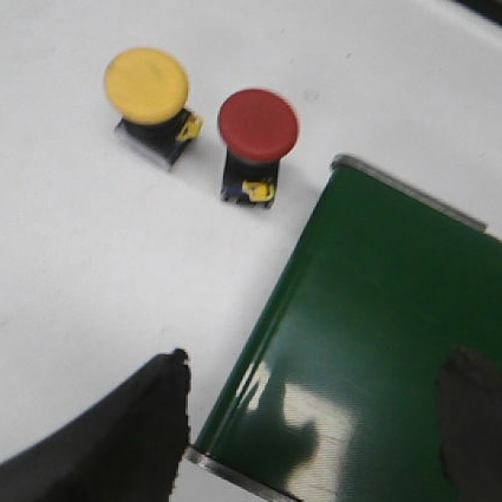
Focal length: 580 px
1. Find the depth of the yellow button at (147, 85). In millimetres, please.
271 mm
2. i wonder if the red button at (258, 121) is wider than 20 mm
Yes
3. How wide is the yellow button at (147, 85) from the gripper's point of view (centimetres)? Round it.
4 cm
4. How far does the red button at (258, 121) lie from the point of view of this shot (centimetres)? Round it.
27 cm
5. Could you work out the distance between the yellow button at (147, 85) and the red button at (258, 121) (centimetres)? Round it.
5 cm
